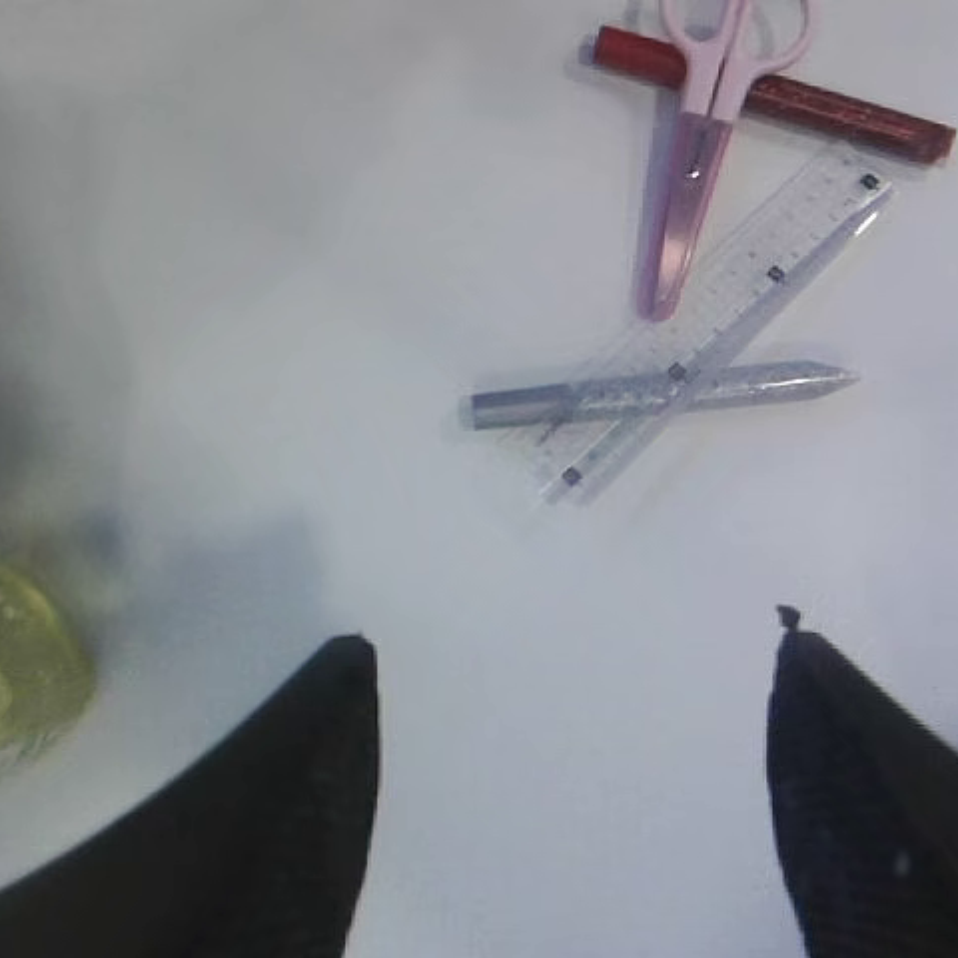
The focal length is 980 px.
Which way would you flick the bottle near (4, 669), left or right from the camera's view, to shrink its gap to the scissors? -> right
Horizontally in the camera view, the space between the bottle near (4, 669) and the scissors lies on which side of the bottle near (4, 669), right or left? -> right
